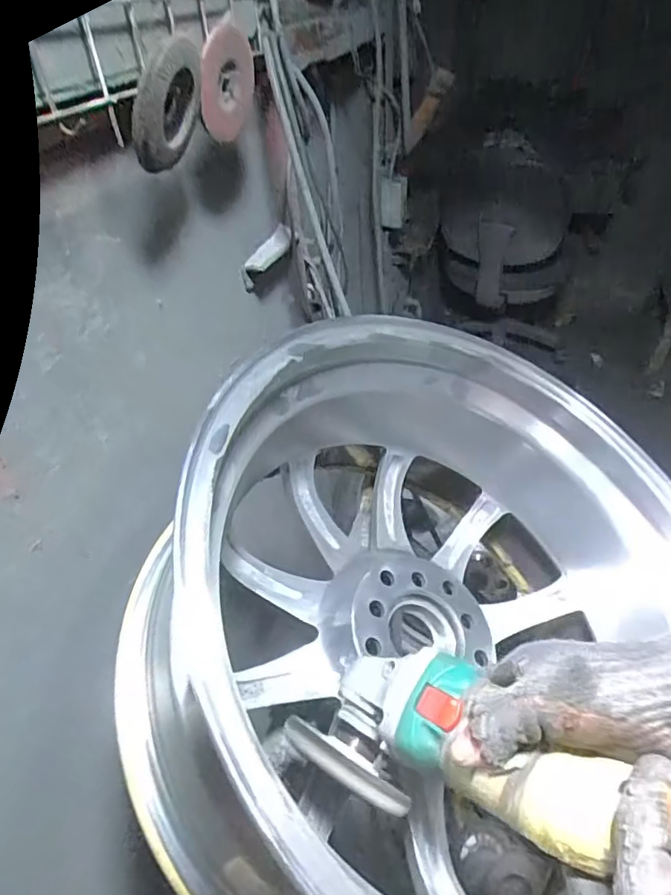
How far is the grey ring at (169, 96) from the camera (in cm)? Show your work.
Edges: (165, 38), (165, 171)
Actual size ≈ 10.4 cm
Size in pixels = 171 - 38 = 133 px
Focal length ≈ 560 px
Distance = focal length × actual size / size in pixels = 560 × 10.4 / 133 = 43.8 cm
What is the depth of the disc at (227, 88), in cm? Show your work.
Edges: (227, 19), (227, 144)
Actual size ≈ 11.6 cm
Size in pixels = 144 - 19 = 125 px
Distance = focal length × actual size / size in pixels = 560 × 11.6 / 125 = 52.0 cm
